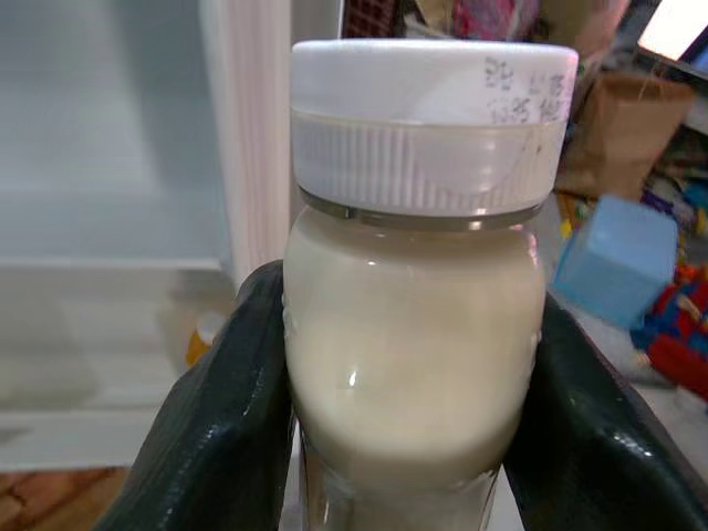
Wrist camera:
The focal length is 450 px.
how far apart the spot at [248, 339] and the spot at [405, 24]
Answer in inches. 54.7in
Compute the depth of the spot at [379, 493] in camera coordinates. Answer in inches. 2.5in
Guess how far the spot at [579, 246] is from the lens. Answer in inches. 43.4in
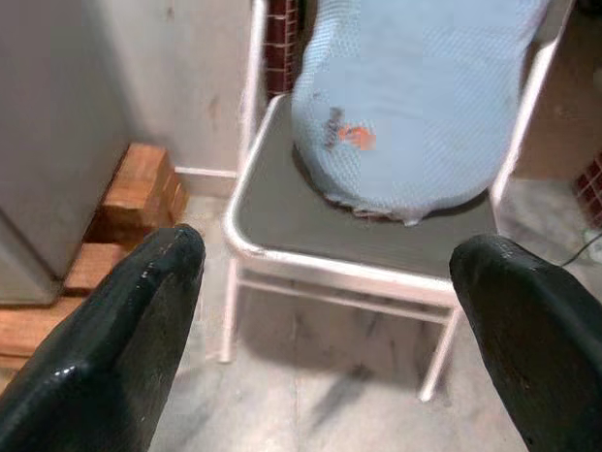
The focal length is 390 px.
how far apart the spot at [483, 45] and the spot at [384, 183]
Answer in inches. 7.8in
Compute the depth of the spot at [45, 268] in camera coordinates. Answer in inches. 24.6in
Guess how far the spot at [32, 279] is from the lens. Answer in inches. 23.5in
